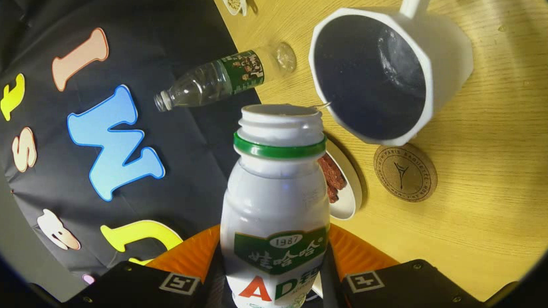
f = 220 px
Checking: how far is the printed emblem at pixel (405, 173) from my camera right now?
0.234 m
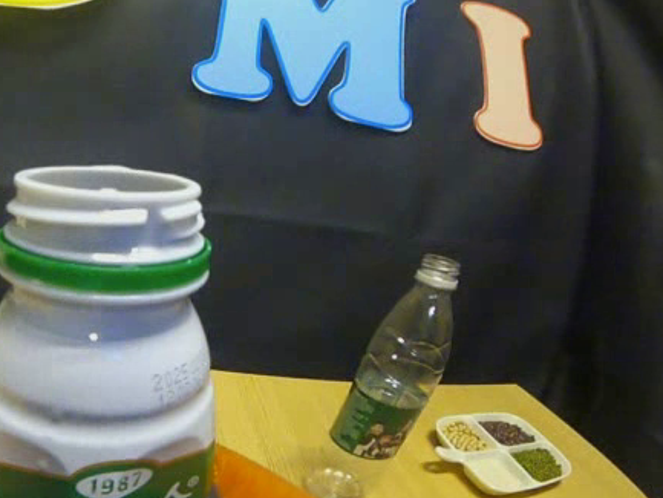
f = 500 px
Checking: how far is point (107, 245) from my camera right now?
0.076 m
